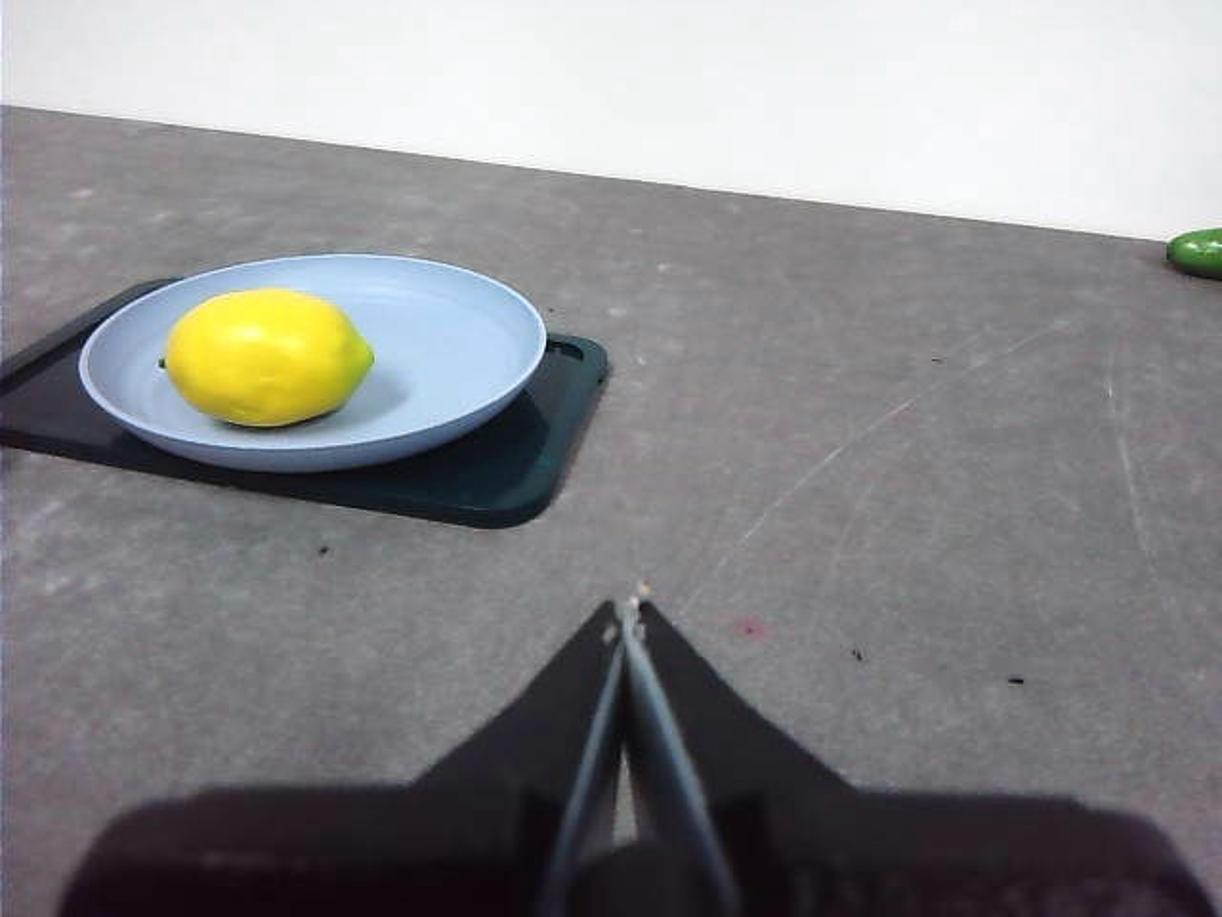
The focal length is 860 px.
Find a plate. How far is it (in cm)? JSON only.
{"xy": [455, 339], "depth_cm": 44.9}
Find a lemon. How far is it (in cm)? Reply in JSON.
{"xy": [256, 358], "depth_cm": 34.3}
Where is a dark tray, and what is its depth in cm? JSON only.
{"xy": [493, 478], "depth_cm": 36.3}
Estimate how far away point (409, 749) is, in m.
0.254
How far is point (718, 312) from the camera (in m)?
0.537
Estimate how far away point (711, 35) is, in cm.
69.4
